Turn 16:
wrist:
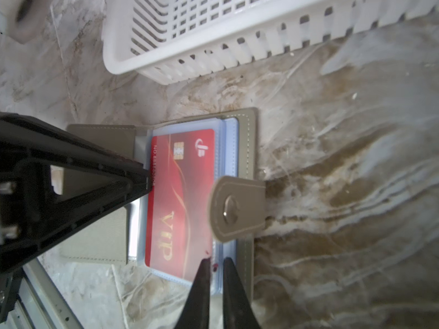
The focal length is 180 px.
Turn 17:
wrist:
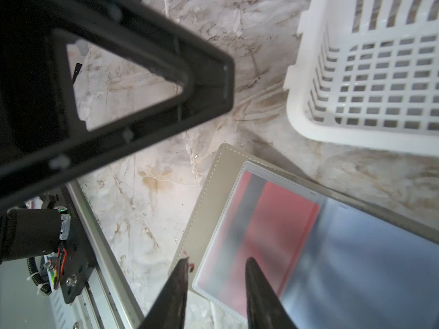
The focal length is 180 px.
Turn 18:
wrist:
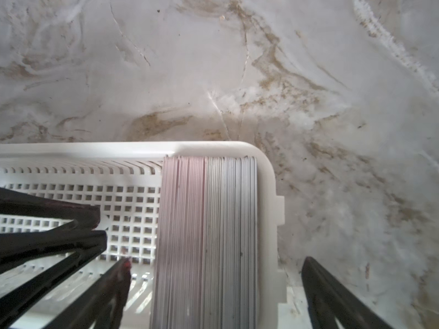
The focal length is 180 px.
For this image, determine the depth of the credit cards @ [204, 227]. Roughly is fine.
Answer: about 87 millimeters
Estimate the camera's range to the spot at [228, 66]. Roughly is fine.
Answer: about 156 millimeters
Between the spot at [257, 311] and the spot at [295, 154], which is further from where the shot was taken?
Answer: the spot at [295, 154]
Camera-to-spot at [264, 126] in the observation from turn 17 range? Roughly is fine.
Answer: about 160 millimeters
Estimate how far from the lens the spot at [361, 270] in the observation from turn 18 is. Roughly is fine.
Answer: about 124 millimeters
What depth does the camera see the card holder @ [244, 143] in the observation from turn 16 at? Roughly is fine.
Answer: about 108 millimeters
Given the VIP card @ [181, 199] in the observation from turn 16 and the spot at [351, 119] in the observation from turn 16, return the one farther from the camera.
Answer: the VIP card @ [181, 199] in the observation from turn 16
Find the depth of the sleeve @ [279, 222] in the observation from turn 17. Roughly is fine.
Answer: about 122 millimeters
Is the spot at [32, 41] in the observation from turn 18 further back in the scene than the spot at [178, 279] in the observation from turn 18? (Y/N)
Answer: Y
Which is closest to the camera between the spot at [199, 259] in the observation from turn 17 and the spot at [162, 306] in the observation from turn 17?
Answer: the spot at [162, 306] in the observation from turn 17
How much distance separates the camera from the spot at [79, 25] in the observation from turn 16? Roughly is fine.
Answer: about 225 millimeters
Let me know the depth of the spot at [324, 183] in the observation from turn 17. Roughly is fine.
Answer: about 130 millimeters
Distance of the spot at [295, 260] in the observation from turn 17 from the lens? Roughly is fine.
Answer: about 120 millimeters
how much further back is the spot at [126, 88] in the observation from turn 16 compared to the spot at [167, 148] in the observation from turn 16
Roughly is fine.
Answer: about 52 millimeters
